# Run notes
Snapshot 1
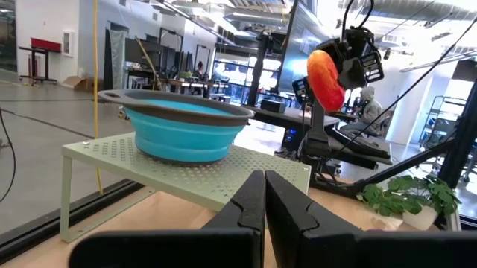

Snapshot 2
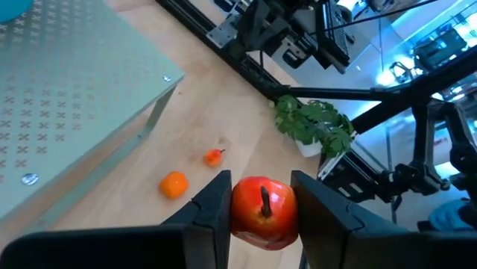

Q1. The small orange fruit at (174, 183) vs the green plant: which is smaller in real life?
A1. the small orange fruit

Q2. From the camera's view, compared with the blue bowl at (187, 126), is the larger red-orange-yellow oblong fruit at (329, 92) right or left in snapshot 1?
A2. right

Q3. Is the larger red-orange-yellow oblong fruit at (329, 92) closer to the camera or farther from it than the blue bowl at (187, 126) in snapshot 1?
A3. farther

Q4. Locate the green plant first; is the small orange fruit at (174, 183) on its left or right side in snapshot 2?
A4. left

